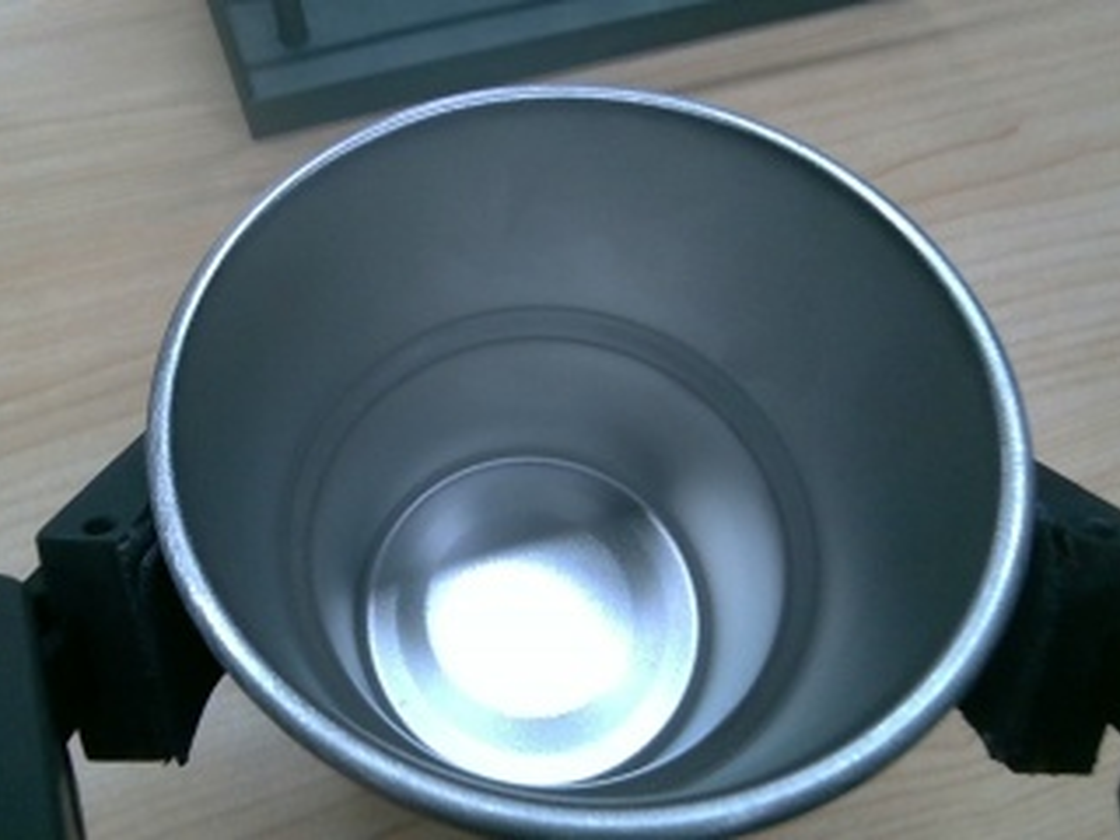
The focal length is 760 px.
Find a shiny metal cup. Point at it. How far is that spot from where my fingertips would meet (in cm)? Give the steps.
Where the fingertips would meet: at (540, 433), depth ~ 11.2 cm
Shiny metal cup: at (589, 439), depth ~ 12.7 cm
Ahead = object depth - fingertip depth = 12.7 - 11.2 = 1.5 cm
Right of the fingertips ~ 1.0 cm
Down from the fingertips ~ 0.1 cm
Distance = sqrt(ahead**2 + right**2 + down**2) = sqrt(1.5**2 + 1.0**2 + 0.1**2) = 1.8 cm
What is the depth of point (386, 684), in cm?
11.4
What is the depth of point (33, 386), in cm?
18.3
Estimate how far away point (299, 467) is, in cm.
9.0
